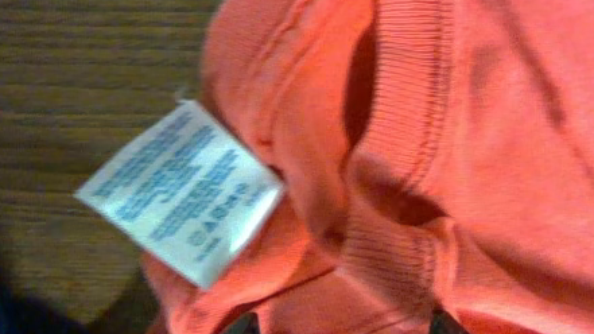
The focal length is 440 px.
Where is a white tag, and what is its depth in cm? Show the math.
Pixel: (183, 190)
Endpoints: (140, 242), (232, 139)
Size in the image = √((232 - 140)² + (242 - 139)²) = 138 px
True size ≈ 3.2 cm
Depth = focal length × true size / size in the image = 440 × 3.2 / 138 = 10.2 cm
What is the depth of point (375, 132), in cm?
11.1
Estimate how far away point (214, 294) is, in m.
0.109
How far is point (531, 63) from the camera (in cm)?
11.4
